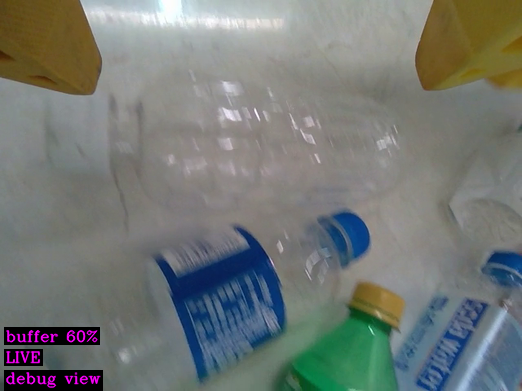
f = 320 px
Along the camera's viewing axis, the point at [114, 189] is sixteen centimetres out.
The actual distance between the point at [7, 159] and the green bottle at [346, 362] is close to eighteen centimetres.
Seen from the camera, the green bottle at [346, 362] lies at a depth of sixteen centimetres.
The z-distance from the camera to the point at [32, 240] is fourteen centimetres.
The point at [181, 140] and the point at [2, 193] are eight centimetres apart.
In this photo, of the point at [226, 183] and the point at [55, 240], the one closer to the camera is the point at [55, 240].
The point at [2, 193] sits fourteen centimetres from the camera.
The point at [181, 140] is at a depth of seventeen centimetres.
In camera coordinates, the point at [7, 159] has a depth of fourteen centimetres.
